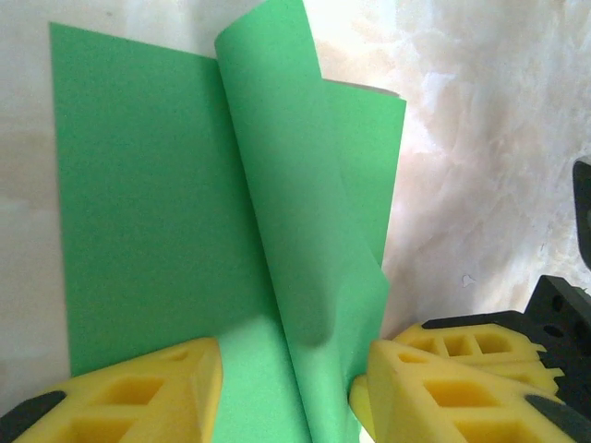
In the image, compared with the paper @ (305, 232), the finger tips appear lower.
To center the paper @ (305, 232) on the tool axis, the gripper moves 3 mm right and 26 mm up.
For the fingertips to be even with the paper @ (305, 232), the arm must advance 19 mm.
